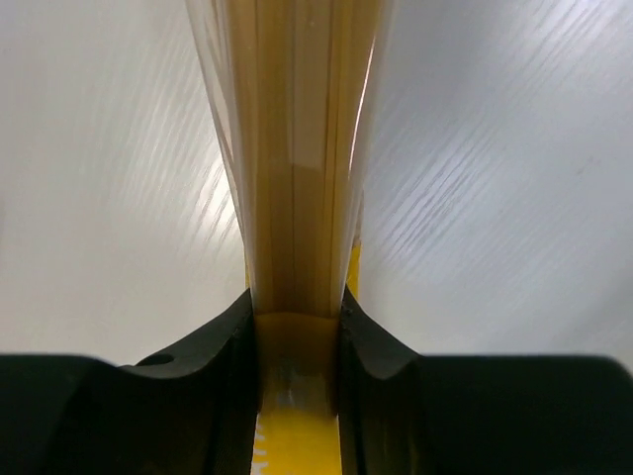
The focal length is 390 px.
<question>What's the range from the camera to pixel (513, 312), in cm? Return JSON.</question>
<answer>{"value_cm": 18.4}</answer>
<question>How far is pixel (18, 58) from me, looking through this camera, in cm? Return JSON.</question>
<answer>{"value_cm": 13.9}</answer>
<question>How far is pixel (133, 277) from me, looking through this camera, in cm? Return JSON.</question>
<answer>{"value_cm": 18.1}</answer>
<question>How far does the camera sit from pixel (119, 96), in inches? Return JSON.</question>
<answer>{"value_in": 5.7}</answer>
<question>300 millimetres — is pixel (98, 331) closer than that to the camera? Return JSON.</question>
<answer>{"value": true}</answer>
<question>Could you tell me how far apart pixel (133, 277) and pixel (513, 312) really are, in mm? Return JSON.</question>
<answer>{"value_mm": 181}</answer>
